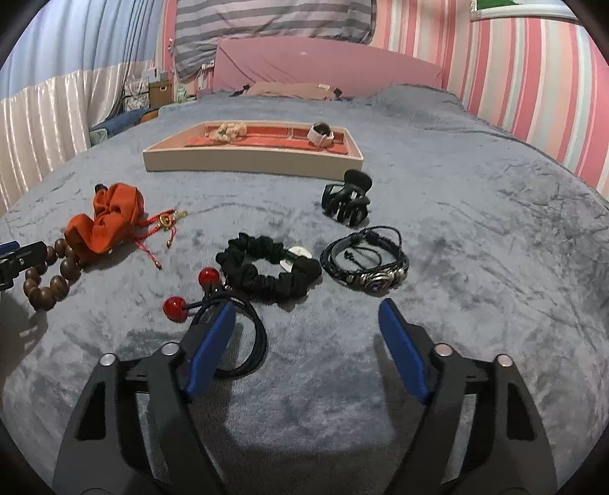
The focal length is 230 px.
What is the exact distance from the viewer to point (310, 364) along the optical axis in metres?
0.117

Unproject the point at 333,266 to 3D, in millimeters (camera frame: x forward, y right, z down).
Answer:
(173, 22, 18)

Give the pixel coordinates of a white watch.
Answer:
(322, 133)

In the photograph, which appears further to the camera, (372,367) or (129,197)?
(129,197)

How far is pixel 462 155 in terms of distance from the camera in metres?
0.474

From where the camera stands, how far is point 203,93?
1.669m

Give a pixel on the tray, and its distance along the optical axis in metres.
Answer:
(247, 158), 0.287 metres

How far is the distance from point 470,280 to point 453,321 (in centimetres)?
5.9

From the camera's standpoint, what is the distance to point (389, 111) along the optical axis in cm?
114.8

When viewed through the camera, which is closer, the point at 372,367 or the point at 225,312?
the point at 225,312

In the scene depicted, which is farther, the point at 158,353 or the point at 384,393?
the point at 384,393

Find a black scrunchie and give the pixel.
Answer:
(266, 270)

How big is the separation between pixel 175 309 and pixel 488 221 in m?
0.372

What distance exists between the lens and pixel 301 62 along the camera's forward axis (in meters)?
1.508

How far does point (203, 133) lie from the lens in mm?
470

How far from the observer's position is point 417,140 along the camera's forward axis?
0.614 m

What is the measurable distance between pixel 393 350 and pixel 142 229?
0.228m

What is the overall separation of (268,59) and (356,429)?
216.1 cm

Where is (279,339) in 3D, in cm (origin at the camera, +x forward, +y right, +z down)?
(12.7, -1.4, 5.6)

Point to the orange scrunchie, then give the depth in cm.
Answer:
[106,221], 14.4 cm

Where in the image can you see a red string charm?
(162, 225)

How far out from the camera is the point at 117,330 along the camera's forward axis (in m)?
0.106

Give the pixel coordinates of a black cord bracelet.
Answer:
(367,262)
